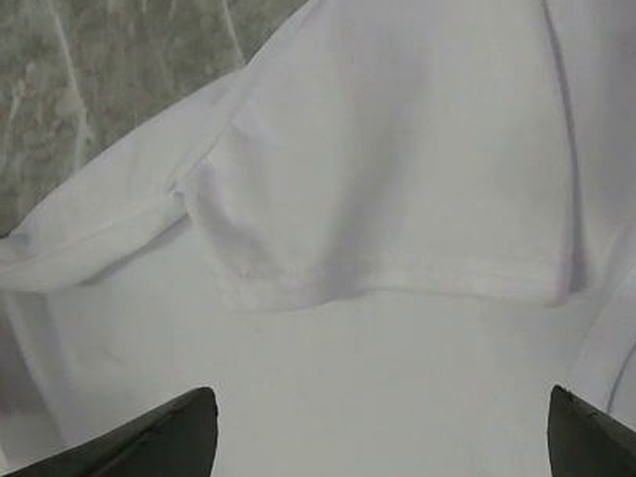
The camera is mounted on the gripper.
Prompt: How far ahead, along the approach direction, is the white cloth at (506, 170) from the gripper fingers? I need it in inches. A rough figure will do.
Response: 4 in in the pointing direction.

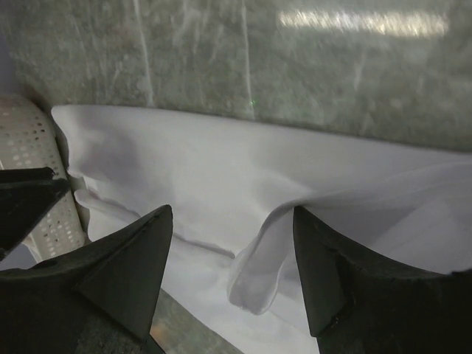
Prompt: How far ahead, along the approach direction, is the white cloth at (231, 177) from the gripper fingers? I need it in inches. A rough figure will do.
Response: 2 in in the pointing direction.

